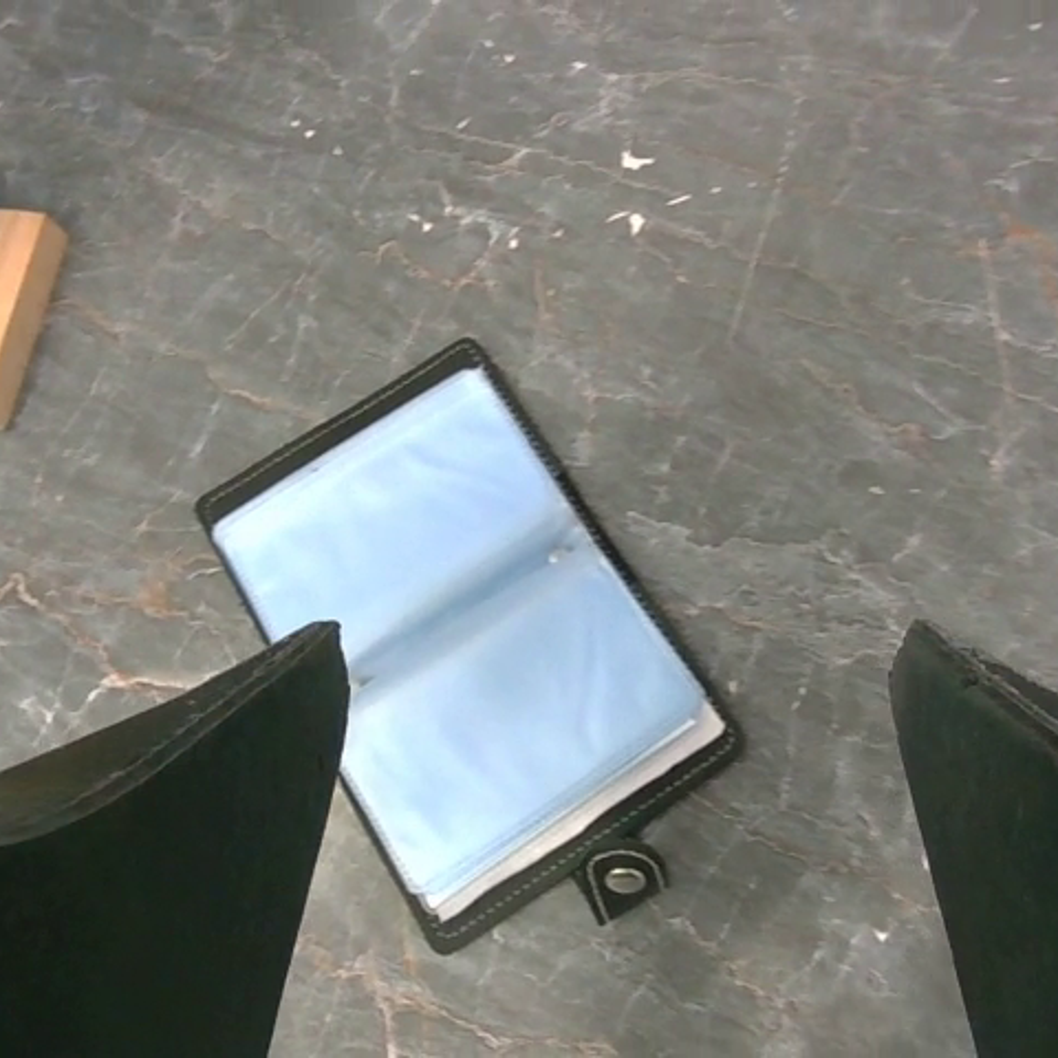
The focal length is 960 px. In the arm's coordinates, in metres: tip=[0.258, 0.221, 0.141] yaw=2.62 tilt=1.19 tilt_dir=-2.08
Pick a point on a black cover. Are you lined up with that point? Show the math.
Black cover: at (455, 931)
Where the gripper would land if it went straight down: (638, 723)
Gap right in the image ~ -0.051 m
Gap up in the image ~ -0.055 m
Image right, in the arm's axes = (cos(yaw), sin(yaw)) = (cos(2.62), sin(2.62)) = (-0.867, 0.498)
Image up, in the arm's axes = (-sin(yaw), cos(yaw)) = (-0.498, -0.867)
Move = gap right * image right + gap up * image up = -0.051 * (-0.867, 0.498) + (-0.055) * (-0.498, -0.867) = (0.072, 0.022) m
Target = tip + move = (0.258, 0.221) + (0.072, 0.022) = (0.330, 0.243) m
Distance to move = sqrt(0.072**2 + 0.022**2) = 0.075 m
Lined up (within 0.02 m)? 0.075 >= 0.02, so no
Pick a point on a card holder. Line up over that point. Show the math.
Card holder: at (538, 717)
Where the gripper would land if it went straight down: (638, 723)
Gap right in the image ~ -0.028 m
Gap up in the image ~ 0.002 m
Image right, in the arm's axes = (cos(yaw), sin(yaw)) = (cos(2.62), sin(2.62)) = (-0.867, 0.498)
Image up, in the arm's axes = (-sin(yaw), cos(yaw)) = (-0.498, -0.867)
Move = gap right * image right + gap up * image up = -0.028 * (-0.867, 0.498) + 0.002 * (-0.498, -0.867) = (0.023, -0.016) m
Target = tip + move = (0.258, 0.221) + (0.023, -0.016) = (0.281, 0.205) m
Distance to move = sqrt(0.023**2 + (-0.016)**2) = 0.028 m
Lined up to begin with (within 0.02 m)? 0.028 >= 0.02, so no
